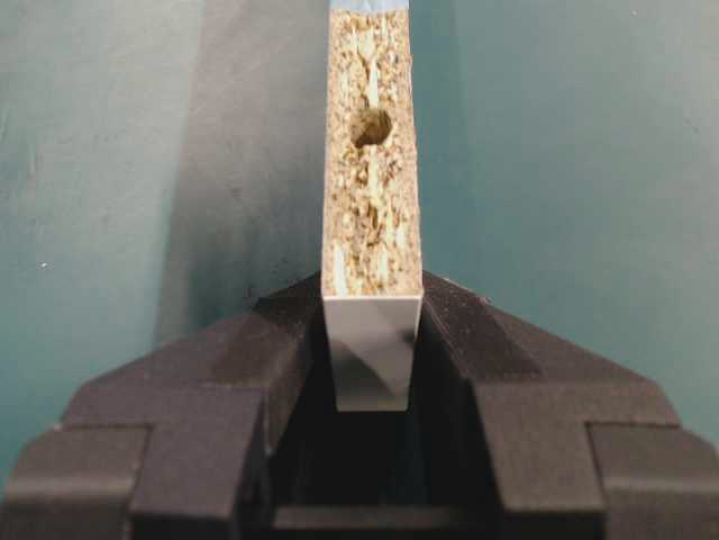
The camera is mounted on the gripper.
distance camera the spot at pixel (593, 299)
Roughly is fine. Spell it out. Nineteen centimetres
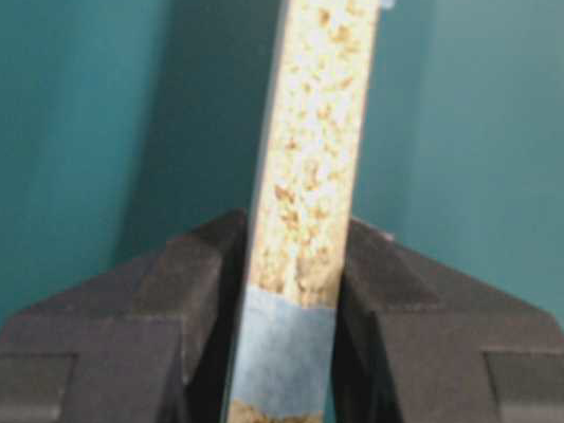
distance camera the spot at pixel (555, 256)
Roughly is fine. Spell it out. Sixteen centimetres
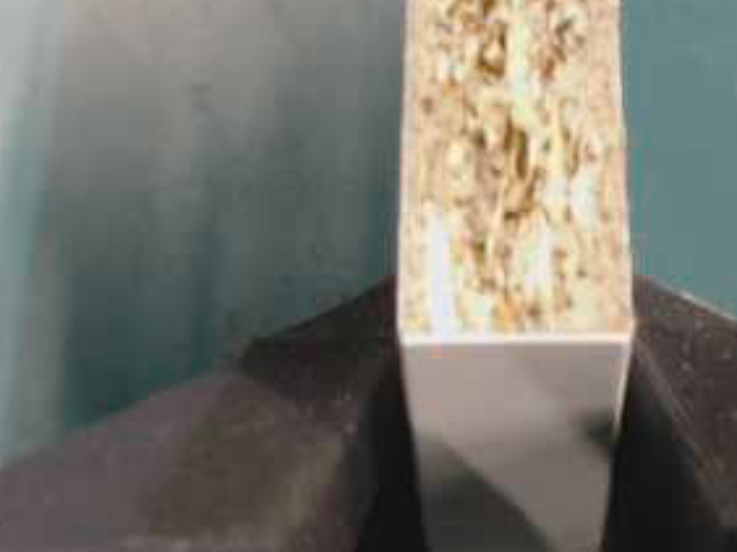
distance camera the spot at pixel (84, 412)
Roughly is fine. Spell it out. Nineteen centimetres
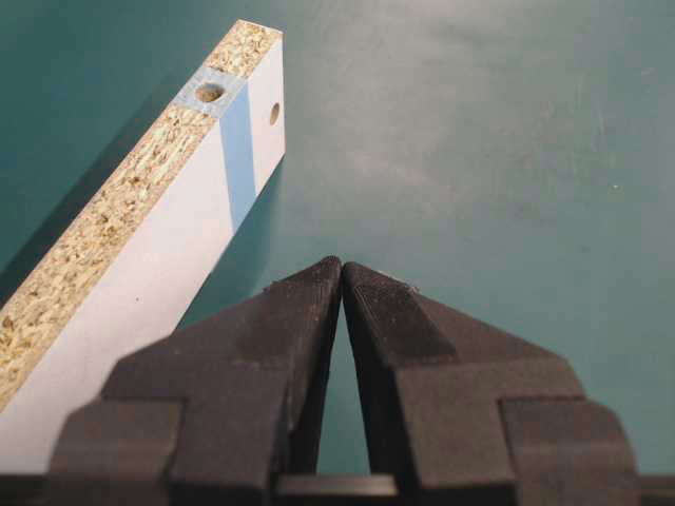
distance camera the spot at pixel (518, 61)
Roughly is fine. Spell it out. Twenty-eight centimetres
